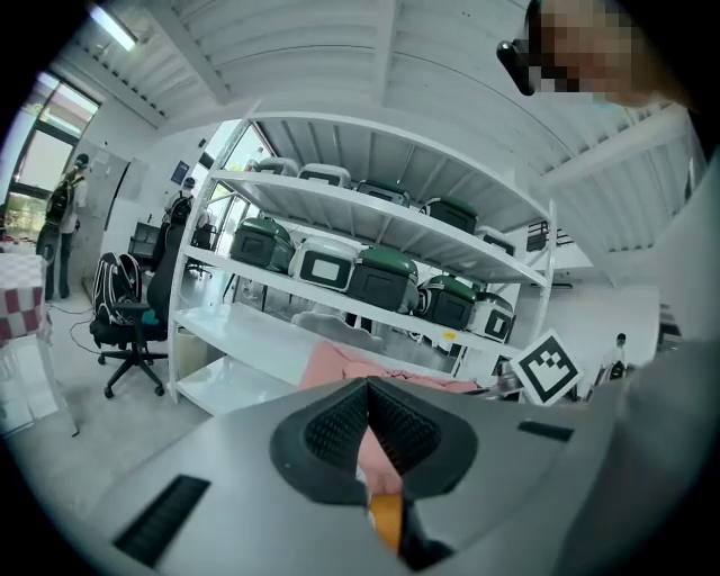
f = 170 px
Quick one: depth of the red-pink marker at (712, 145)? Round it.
I can't find the red-pink marker in this picture.
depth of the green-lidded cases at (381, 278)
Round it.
71 centimetres.
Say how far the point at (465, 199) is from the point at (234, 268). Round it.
About 132 centimetres, straight-line.
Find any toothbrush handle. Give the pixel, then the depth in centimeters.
No toothbrush handle in view, so I can't say.
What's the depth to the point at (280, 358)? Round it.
I'd say 75 centimetres.
